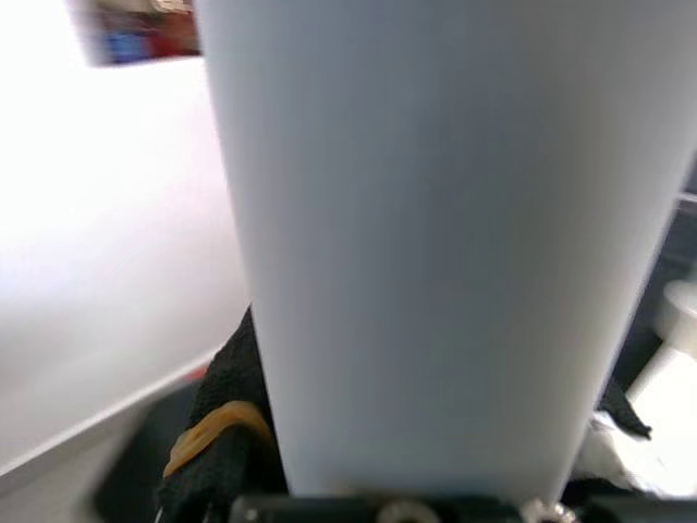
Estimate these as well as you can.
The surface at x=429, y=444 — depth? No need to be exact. approximately 60 mm
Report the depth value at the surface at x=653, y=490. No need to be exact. approximately 65 mm
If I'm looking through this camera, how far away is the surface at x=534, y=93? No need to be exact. approximately 39 mm
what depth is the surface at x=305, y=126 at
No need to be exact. approximately 44 mm
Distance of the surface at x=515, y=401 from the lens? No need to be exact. approximately 57 mm
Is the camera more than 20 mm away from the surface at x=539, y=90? yes
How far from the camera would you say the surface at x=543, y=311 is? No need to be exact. approximately 51 mm
